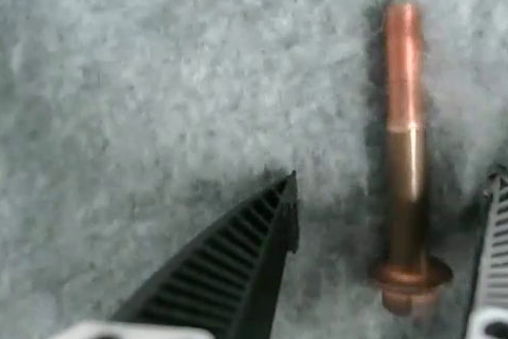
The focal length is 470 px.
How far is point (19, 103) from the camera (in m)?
0.130
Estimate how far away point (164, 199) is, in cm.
13.2
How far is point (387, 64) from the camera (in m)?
0.115
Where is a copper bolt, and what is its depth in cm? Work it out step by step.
Pixel: (410, 278)
Opposite edges: (386, 66), (417, 313)
Apparent size = √((417 - 386)² + (313 - 66)²) = 249 px
True size ≈ 6.2 cm
Depth = focal length × true size / apparent size = 470 × 6.2 / 249 = 11.7 cm
